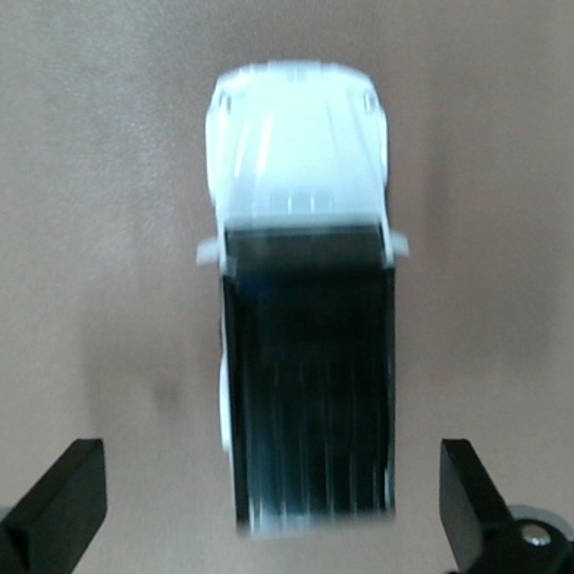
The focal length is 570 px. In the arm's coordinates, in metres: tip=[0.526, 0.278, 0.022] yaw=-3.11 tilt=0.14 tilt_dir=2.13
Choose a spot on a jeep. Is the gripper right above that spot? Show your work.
Jeep: at (303, 287)
Spot straight below the gripper: (274, 449)
Gap right in the picture ≈ 0.009 m
Gap up in the picture ≈ 0.054 m
Picture right, in the arm's axes = (cos(yaw), sin(yaw)) = (cos(-3.11), sin(-3.11)) = (-1.000, -0.032)
Picture up, in the arm's axes = (-sin(yaw), cos(yaw)) = (0.032, -1.000)
Move = gap right · picture right + gap up · picture up = 0.009 · (-1.000, -0.032) + 0.054 · (0.032, -1.000) = (-0.007, -0.054) m
Target = tip + move = (0.526, 0.278) + (-0.007, -0.054) = (0.519, 0.224) m
Distance to move = √((-0.007)² + (-0.054)²) = 0.054 m
Lined up (within 0.02 m)? 0.054 ≥ 0.02, so no
